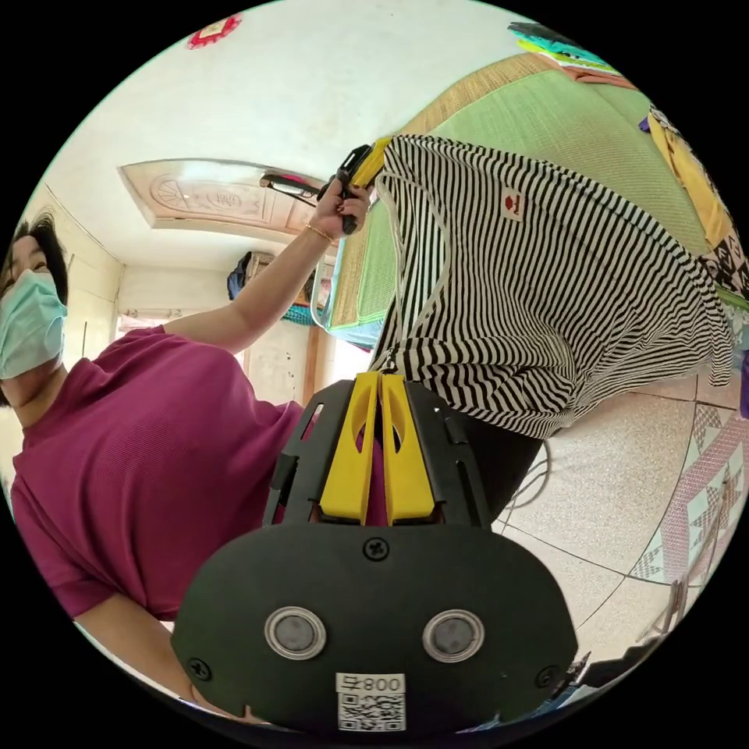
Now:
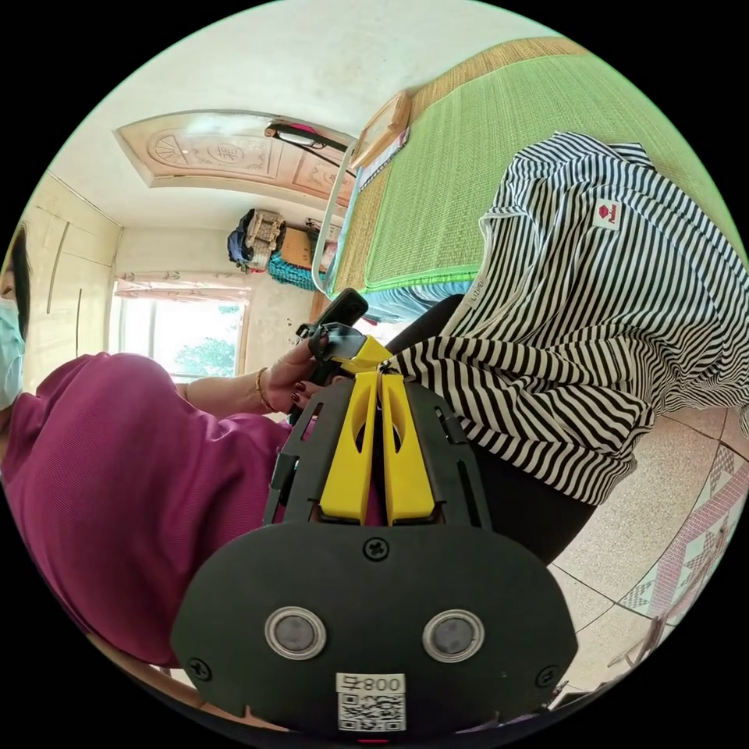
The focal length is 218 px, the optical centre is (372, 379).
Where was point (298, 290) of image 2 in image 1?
[295, 326]
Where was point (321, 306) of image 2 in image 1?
[317, 340]
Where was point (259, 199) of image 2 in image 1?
[255, 242]
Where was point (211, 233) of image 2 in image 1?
[211, 274]
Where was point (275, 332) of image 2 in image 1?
[275, 366]
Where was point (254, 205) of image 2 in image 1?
[251, 248]
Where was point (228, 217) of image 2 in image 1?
[227, 259]
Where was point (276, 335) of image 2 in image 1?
[276, 369]
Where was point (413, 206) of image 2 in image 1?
[391, 253]
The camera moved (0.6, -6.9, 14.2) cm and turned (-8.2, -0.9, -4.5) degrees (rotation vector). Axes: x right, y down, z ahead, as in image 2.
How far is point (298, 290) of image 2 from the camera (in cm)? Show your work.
Match in image 1: (295, 326)
Lens distortion: small
Without the rotation = (295, 326) rotated by (8.2, 0.9, 4.5) degrees = (301, 286)
Parallax in y = 286 - 290 = -4 px, too small to triangulate
Estimated depth ~ 271.4 cm
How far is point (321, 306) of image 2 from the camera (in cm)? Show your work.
Match in image 1: (317, 340)
Lens distortion: small
Without the rotation = (317, 340) rotated by (8.2, 0.9, 4.5) degrees = (323, 303)
Parallax in y = 303 - 306 = -3 px, too small to triangulate
Estimated depth ~ 270.8 cm
